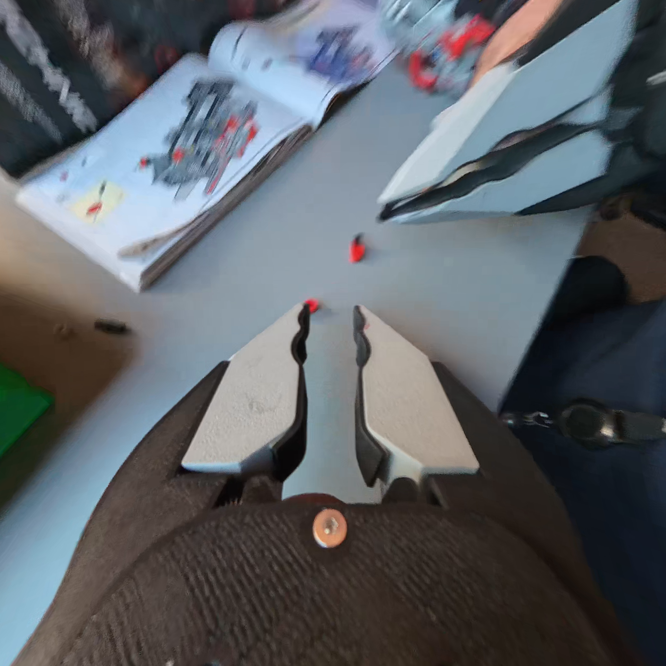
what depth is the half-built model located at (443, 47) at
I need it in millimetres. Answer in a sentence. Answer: Seen from the camera, the half-built model located at (443, 47) lies at a depth of 234 millimetres.
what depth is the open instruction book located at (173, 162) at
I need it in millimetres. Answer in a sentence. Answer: Seen from the camera, the open instruction book located at (173, 162) lies at a depth of 209 millimetres.
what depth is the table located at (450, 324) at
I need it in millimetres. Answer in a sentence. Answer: Seen from the camera, the table located at (450, 324) lies at a depth of 194 millimetres.
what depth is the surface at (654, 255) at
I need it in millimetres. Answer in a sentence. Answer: Seen from the camera, the surface at (654, 255) lies at a depth of 1098 millimetres.
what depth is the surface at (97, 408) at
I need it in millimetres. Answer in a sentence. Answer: Seen from the camera, the surface at (97, 408) lies at a depth of 162 millimetres.
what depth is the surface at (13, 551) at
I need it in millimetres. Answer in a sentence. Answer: Seen from the camera, the surface at (13, 551) lies at a depth of 138 millimetres.
